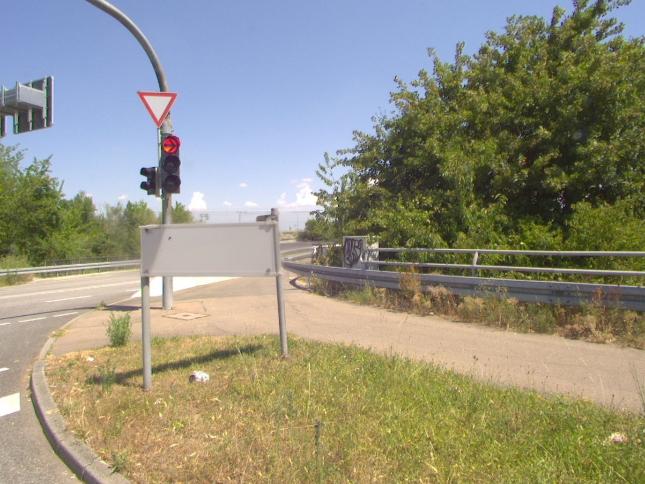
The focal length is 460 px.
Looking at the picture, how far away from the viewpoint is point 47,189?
3218 centimetres

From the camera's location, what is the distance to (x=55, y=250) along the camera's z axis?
3587 cm

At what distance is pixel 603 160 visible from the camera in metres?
8.80

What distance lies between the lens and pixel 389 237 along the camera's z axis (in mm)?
10052

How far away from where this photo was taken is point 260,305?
953cm

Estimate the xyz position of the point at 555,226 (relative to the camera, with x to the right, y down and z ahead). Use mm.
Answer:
(4474, -300, 9172)

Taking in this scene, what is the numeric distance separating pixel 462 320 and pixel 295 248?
3553 mm

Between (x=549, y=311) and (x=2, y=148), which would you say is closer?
(x=549, y=311)

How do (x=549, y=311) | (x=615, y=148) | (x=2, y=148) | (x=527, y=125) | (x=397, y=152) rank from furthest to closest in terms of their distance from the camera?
(x=2, y=148) > (x=397, y=152) > (x=527, y=125) > (x=615, y=148) > (x=549, y=311)

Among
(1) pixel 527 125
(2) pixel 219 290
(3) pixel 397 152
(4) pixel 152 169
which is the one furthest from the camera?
(2) pixel 219 290

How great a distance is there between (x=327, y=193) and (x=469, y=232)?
10.7 metres

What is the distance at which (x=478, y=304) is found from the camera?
7206mm

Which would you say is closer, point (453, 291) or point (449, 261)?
point (453, 291)

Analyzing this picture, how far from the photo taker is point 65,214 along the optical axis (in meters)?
33.4

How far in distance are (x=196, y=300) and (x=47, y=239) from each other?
2990 cm

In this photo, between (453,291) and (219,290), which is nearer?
(453,291)

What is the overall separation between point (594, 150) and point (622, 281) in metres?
2.52

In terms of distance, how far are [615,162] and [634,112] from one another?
3.72 feet

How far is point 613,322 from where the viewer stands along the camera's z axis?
635cm

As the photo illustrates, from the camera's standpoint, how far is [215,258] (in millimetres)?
4547

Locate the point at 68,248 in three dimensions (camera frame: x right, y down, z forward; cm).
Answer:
(-1856, 47, 3249)

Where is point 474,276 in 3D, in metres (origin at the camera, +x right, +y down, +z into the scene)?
(2.60, 0.58, 8.12)

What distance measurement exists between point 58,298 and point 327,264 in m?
8.16
